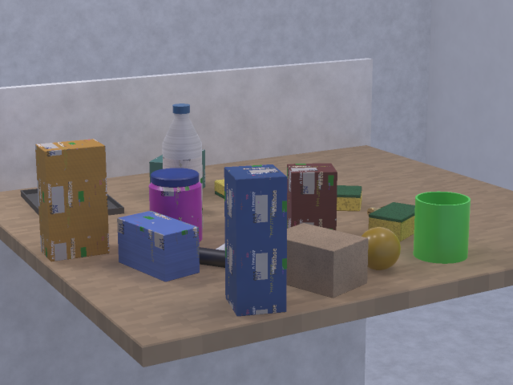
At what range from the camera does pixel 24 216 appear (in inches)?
76.43

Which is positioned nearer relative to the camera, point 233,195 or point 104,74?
point 233,195

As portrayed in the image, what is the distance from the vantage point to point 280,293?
1456 mm

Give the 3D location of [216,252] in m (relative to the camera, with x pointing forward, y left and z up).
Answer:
(1.648, 0.062, -0.093)

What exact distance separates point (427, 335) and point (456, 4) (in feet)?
8.039

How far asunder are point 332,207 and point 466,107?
408.5cm

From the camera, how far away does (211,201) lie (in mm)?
2037

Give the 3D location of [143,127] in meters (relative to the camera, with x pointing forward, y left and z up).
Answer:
(2.239, 0.239, 0.139)

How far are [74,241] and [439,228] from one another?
580 millimetres

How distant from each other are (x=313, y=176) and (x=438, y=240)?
0.235 meters

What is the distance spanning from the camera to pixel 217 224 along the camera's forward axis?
1883 mm

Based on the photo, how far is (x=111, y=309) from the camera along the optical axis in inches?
58.21

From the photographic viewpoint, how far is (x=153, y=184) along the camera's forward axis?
173.7 centimetres

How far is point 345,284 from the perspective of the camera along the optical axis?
1.537m

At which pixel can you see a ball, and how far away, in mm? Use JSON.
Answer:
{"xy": [381, 248], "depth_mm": 1602}

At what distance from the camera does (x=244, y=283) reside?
144.0 cm

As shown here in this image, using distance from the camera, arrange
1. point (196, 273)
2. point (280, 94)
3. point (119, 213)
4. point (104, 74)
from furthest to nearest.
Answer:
point (104, 74)
point (280, 94)
point (119, 213)
point (196, 273)

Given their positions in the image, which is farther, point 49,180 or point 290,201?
point 290,201
